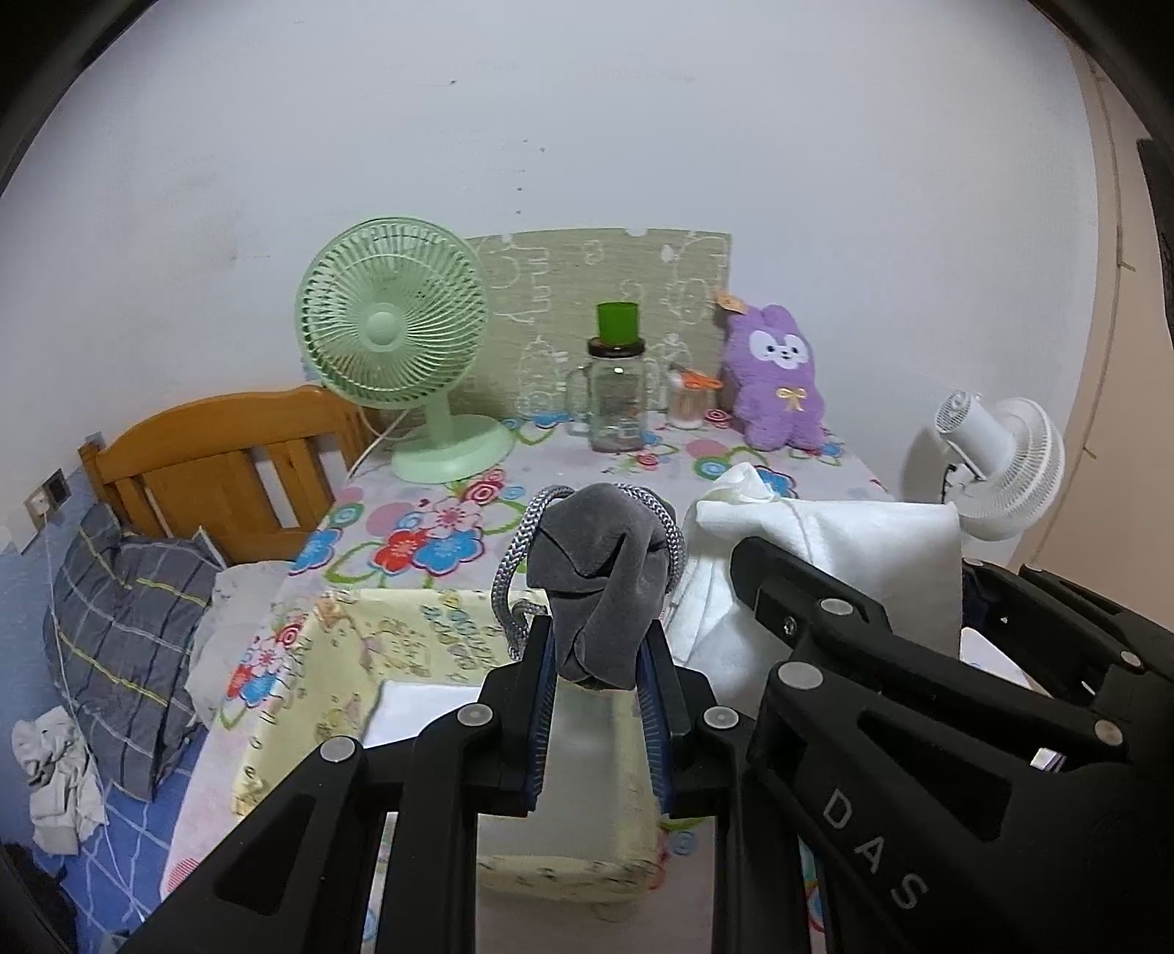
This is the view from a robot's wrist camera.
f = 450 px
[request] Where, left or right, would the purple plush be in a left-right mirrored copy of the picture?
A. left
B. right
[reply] A
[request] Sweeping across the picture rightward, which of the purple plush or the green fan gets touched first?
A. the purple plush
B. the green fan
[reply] B
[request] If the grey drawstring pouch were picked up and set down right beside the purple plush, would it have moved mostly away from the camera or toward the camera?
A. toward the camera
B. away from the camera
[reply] B
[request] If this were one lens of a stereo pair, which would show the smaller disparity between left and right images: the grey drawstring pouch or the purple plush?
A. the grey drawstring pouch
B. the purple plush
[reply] B
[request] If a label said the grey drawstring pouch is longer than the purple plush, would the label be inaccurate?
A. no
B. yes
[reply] B
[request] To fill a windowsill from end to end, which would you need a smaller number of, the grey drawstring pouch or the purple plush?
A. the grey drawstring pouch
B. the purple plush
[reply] B
